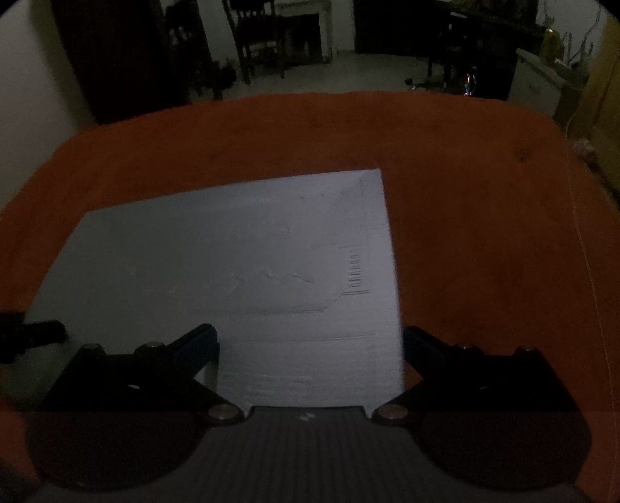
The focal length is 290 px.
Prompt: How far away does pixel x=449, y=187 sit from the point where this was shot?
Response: Estimated at 407 mm.

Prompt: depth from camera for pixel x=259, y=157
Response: Around 511 mm.

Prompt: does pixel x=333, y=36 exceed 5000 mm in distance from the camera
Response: no

